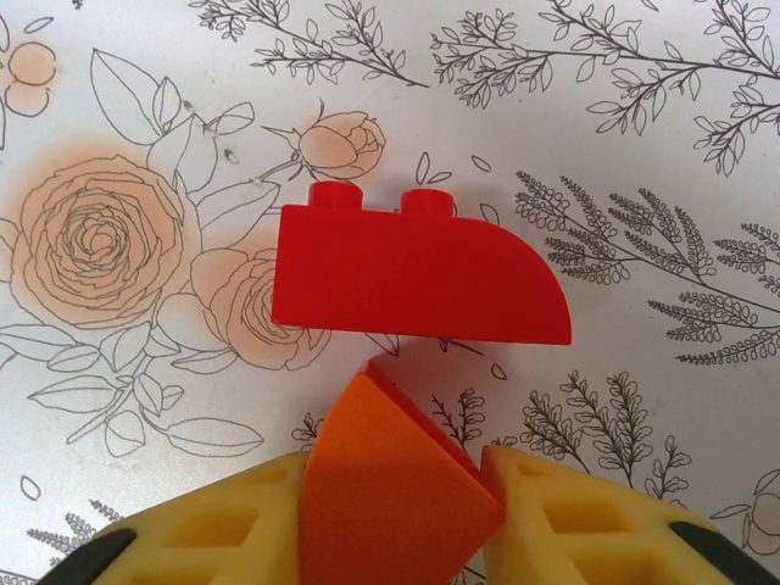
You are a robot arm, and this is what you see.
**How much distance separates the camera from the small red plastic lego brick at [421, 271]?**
about 0.075 metres

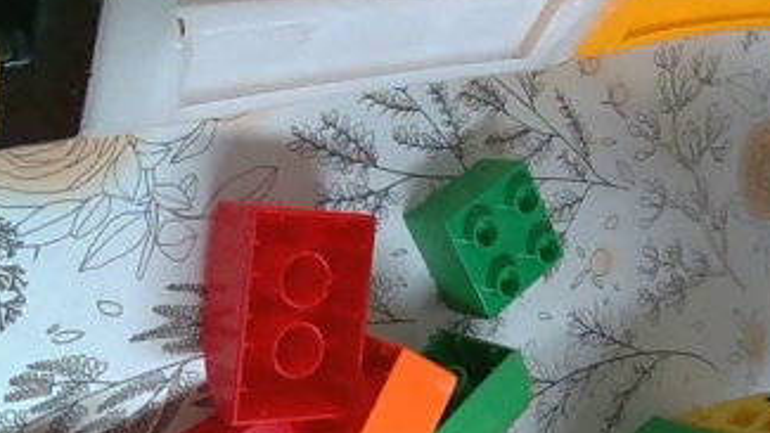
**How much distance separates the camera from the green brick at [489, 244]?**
about 0.241 metres

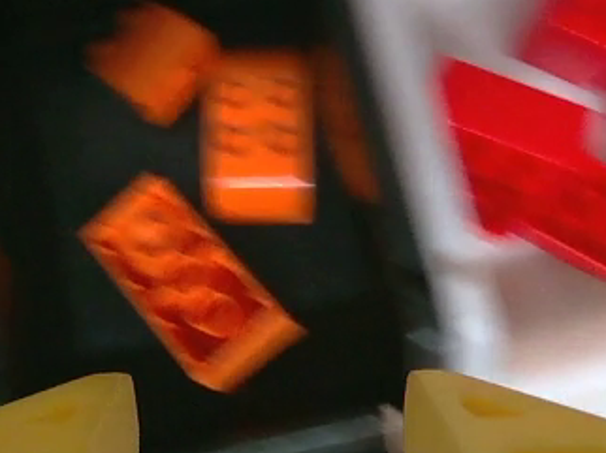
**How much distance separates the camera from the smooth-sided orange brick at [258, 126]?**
about 0.246 metres

